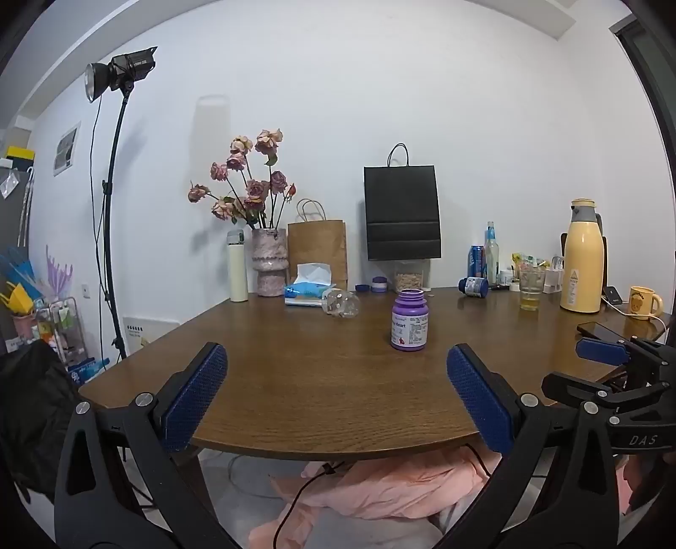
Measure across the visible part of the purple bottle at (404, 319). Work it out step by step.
Physical size ≈ 6.3 cm
Endpoints: (391, 319), (428, 320)
Size in the image = √((428 − 391)² + (320 − 319)²) = 37 px
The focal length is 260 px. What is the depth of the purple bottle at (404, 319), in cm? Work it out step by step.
Depth = focal length × physical size / size in the image = 260 × 6.3 / 37 = 44.3 cm
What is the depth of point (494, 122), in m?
0.910
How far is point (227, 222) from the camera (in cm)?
98.9
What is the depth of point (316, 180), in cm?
96.2
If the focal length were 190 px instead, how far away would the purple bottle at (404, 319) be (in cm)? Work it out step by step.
Depth = focal length × physical size / size in the image = 190 × 6.3 / 37 = 32.4 cm
